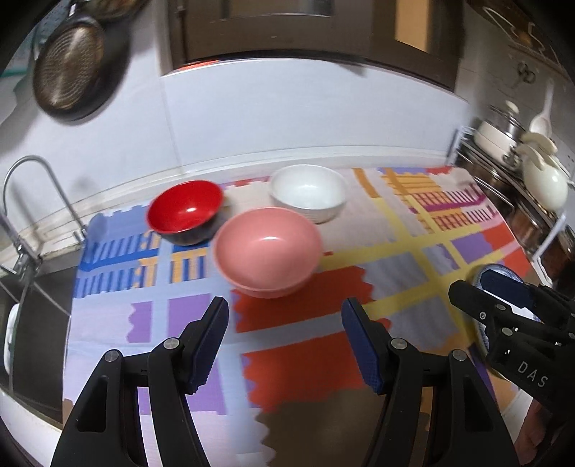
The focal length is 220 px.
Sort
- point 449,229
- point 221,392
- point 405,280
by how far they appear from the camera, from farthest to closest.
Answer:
point 449,229, point 405,280, point 221,392

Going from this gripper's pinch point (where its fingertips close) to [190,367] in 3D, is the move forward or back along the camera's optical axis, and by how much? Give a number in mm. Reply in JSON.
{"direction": "back", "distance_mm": 66}

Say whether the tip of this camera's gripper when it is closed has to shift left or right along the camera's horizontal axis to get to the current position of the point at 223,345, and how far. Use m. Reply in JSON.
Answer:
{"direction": "left", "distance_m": 0.068}

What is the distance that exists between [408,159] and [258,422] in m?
0.60

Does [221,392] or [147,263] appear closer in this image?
[221,392]

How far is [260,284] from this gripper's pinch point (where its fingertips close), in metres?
0.14

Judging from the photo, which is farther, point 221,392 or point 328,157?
point 328,157

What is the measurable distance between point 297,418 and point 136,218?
41.3 cm

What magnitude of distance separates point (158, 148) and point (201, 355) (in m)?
0.39

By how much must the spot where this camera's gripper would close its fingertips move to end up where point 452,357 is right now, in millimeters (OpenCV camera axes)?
(63, 8, -74)

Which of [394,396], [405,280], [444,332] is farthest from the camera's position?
[405,280]

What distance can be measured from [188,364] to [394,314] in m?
0.25

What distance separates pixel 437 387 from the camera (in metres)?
0.06

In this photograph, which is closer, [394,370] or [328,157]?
[394,370]

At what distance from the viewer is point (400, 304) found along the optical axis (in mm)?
253

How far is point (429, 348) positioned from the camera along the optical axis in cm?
20.7

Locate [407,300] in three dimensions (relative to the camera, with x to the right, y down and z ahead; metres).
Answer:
(0.163, 0.075, 0.256)

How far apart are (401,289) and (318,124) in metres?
0.33

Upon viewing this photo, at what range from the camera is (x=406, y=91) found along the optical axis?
342mm

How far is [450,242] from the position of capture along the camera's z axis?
325 mm

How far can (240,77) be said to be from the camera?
0.28 meters

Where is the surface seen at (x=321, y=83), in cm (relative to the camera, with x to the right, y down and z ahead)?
(6.4, -28.8, 31.6)

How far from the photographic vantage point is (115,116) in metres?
0.25

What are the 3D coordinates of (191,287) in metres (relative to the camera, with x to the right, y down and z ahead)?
(-0.124, 0.057, 0.270)

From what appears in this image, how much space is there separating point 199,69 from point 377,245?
0.40 metres

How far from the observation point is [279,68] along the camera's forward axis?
28.3 centimetres

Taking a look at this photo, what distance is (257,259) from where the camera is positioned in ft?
0.94
